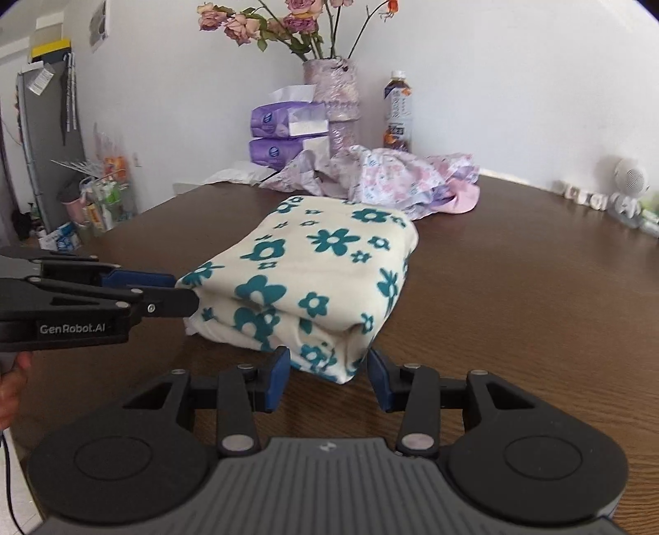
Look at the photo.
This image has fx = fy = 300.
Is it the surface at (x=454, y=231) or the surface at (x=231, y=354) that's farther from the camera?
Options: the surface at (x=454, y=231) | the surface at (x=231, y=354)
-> the surface at (x=454, y=231)
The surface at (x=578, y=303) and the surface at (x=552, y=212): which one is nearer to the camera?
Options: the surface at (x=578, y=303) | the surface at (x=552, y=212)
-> the surface at (x=578, y=303)
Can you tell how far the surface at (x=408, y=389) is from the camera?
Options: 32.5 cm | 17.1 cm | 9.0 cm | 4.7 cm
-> 9.0 cm
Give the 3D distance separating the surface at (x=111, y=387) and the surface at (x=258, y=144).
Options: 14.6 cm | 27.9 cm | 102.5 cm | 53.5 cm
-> 53.5 cm
